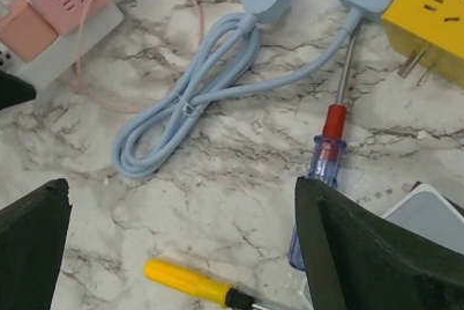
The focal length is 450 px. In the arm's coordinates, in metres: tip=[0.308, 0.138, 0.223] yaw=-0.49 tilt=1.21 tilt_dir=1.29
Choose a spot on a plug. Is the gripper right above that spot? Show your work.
Plug: at (461, 5)
Going straight down, the gripper lands at: (336, 228)
Error right in the picture ≈ 0.098 m
Error up in the picture ≈ 0.118 m
Picture right, in the arm's axes = (cos(yaw), sin(yaw)) = (cos(-0.49), sin(-0.49)) = (0.882, -0.471)
Picture up, in the arm's axes = (-sin(yaw), cos(yaw)) = (0.471, 0.882)
Move = error right * picture right + error up * picture up = 0.098 * (0.882, -0.471) + 0.118 * (0.471, 0.882) = (0.142, 0.058) m
New position = tip + move = (0.308, 0.138) + (0.142, 0.058) = (0.450, 0.196) m
Distance to move = sqrt(0.142^2 + 0.058^2) = 0.153 m
Lined up (within 0.02 m)? 0.153 >= 0.02, so no
